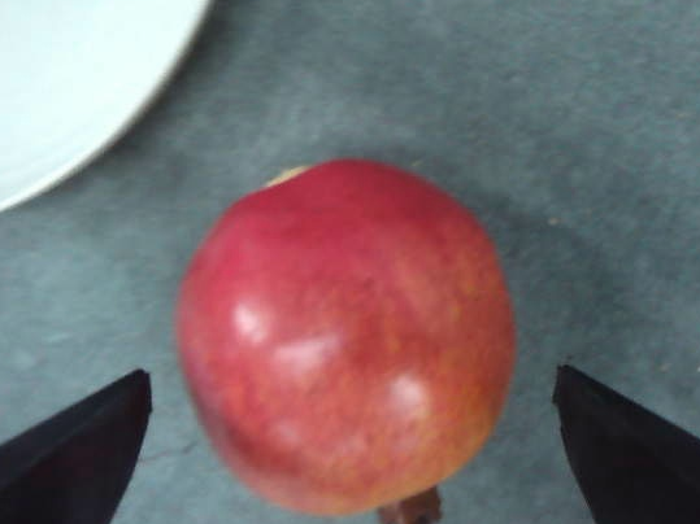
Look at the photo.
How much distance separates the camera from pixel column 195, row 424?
18 centimetres
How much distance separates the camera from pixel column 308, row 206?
12 centimetres
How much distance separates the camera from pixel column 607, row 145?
17 centimetres
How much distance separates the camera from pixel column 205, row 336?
12 centimetres
